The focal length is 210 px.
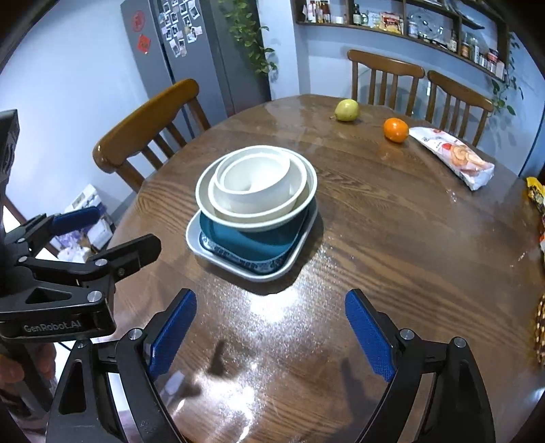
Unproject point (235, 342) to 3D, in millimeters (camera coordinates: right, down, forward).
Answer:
(-37, 115, 199)

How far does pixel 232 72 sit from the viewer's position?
0.962 meters

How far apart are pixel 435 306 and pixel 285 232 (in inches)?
8.18

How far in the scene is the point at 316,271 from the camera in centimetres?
23.6

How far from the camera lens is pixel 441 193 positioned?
0.282 meters

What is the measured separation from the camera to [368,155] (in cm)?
35.4

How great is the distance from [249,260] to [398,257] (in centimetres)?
18.5

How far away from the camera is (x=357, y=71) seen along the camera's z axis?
831mm

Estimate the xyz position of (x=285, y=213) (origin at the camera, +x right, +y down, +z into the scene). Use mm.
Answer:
(15, -20, 210)

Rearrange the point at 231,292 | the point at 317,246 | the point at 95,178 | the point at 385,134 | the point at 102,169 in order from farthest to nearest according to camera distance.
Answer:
1. the point at 95,178
2. the point at 385,134
3. the point at 102,169
4. the point at 317,246
5. the point at 231,292

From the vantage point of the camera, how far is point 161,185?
37.6cm

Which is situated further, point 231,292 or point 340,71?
point 340,71

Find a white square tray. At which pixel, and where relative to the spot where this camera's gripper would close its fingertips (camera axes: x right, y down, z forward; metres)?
[198, 245], offset (-0.095, -0.021, 0.130)

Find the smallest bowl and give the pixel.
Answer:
(255, 182)

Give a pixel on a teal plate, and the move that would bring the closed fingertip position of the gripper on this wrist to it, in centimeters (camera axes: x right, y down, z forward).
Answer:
(252, 244), offset (-2.2, -2.5, 10.9)

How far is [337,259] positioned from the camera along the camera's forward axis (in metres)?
0.242

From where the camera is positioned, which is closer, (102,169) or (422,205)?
(422,205)

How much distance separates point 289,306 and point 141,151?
0.505m

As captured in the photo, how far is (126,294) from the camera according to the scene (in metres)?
0.243

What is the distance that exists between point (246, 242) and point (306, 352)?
0.456ft
